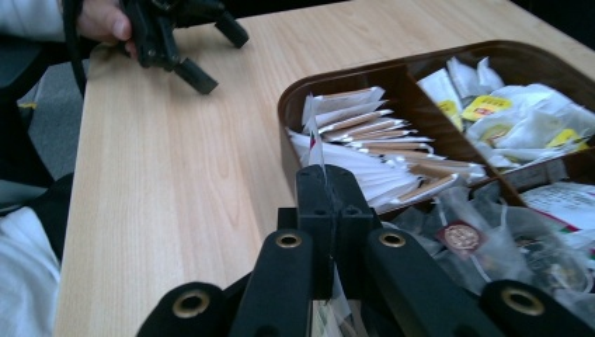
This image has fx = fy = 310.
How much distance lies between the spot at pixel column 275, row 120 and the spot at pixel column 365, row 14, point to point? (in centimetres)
24.8 centimetres
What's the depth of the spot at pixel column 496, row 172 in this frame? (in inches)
7.9 inches
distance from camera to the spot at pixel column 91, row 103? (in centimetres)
32.4 centimetres
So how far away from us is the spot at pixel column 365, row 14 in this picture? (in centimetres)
43.8 centimetres
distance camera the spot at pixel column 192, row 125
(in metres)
0.302 metres
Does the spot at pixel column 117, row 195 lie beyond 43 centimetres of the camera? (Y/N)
N
